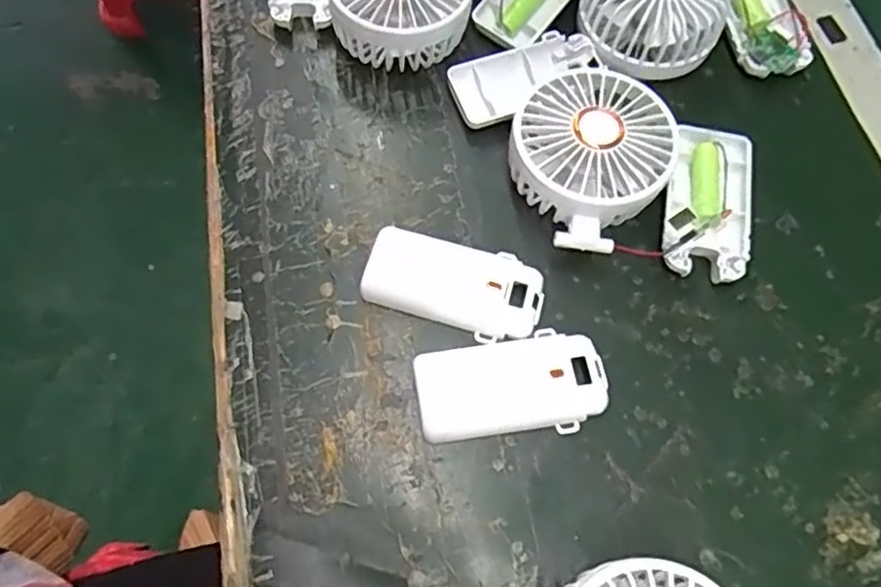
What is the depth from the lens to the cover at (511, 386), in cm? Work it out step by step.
Edge pixels: (418, 405), (607, 376)
Actual span parallel to the image plane ≈ 9.5 cm
Apparent span = √((607 - 418)² + (405 - 376)²) = 191 px
Focal length ≈ 630 px
Distance = focal length · actual span / apparent span = 630 · 9.5 / 191 = 31.3 cm
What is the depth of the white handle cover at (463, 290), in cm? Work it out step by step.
Edge pixels: (369, 254), (541, 312)
Actual span parallel to the image plane ≈ 9.7 cm
Apparent span = √((541 - 369)² + (312 - 254)²) = 182 px
Distance = focal length · actual span / apparent span = 630 · 9.7 / 182 = 33.6 cm
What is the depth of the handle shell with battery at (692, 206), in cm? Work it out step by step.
Edge pixels: (728, 132), (712, 283)
Actual span parallel to the image plane ≈ 8.6 cm
Apparent span = √((728 - 712)² + (283 - 132)²) = 152 px
Distance = focal length · actual span / apparent span = 630 · 8.6 / 152 = 35.6 cm
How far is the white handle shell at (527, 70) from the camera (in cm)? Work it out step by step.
Edge pixels: (453, 100), (594, 51)
Actual span parallel to the image plane ≈ 9.2 cm
Apparent span = √((594 - 453)² + (100 - 51)²) = 149 px
Distance = focal length · actual span / apparent span = 630 · 9.2 / 149 = 38.9 cm
